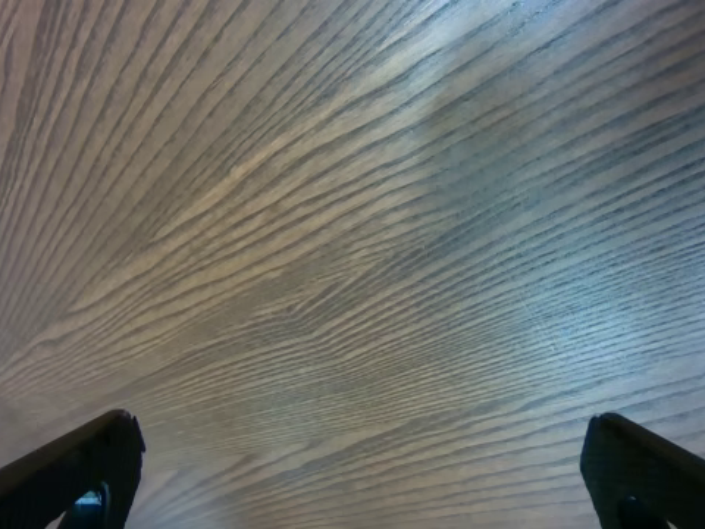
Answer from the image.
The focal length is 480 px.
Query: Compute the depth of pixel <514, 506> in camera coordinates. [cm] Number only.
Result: 26.5
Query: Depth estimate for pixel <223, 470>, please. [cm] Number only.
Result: 39.0
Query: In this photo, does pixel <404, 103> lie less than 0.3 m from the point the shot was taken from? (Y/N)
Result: Y
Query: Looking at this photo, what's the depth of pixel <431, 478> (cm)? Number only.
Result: 28.3
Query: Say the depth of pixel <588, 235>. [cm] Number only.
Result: 17.3
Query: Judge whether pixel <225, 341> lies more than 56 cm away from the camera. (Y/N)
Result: N
